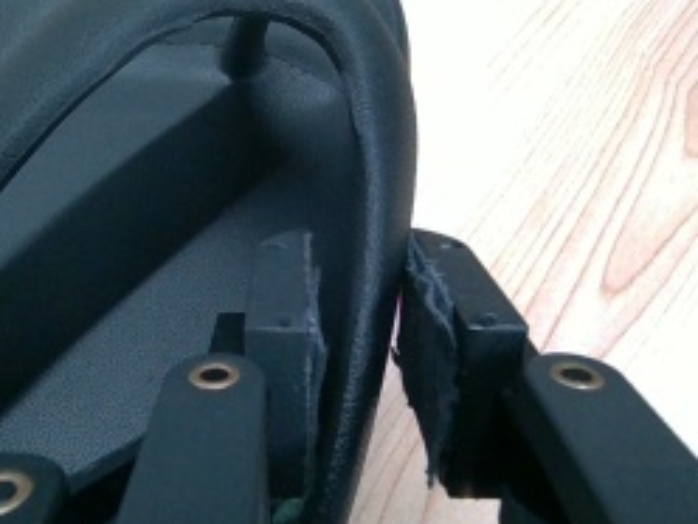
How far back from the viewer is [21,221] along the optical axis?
0.129 meters

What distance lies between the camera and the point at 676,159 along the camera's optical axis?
0.619 ft

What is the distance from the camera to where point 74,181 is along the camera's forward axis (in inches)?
5.47

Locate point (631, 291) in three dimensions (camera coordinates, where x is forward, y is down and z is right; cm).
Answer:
(16.6, 0.8, 7.3)

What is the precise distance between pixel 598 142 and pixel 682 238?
3.5 centimetres

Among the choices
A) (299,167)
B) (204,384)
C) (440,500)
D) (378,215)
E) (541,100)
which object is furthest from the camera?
(541,100)

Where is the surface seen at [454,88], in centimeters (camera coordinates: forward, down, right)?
(18.2, -5.0, 3.0)

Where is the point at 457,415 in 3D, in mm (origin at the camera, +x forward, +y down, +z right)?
(80, 20, 14)

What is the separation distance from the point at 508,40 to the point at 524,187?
0.053 metres

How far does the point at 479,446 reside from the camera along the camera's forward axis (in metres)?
0.082

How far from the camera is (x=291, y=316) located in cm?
7.7

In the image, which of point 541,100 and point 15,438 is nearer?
point 15,438

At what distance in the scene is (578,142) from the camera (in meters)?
0.183

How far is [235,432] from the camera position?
0.062 meters

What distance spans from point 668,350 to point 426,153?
3.13 inches

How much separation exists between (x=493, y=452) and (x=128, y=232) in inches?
3.72

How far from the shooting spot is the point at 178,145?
15.2 centimetres

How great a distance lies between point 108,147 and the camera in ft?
0.480

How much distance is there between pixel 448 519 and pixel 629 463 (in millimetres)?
79

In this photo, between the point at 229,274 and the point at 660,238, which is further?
the point at 660,238

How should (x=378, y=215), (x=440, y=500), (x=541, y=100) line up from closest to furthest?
(x=378, y=215) → (x=440, y=500) → (x=541, y=100)

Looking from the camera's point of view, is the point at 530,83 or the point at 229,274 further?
the point at 530,83

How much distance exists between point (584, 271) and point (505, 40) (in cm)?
7.8
